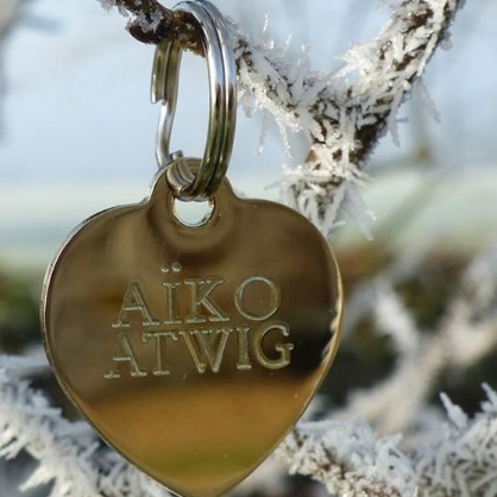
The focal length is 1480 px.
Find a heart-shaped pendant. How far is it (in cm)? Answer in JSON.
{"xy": [194, 332], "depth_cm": 15.4}
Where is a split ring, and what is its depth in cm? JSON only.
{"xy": [218, 105], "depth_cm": 14.4}
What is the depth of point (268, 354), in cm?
15.6
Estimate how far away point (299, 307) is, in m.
0.16
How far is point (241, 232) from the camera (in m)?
0.15
